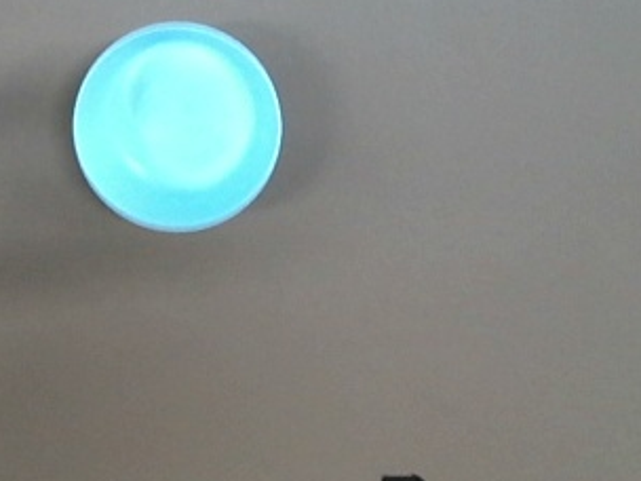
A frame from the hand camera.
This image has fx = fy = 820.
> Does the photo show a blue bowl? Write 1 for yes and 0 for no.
1
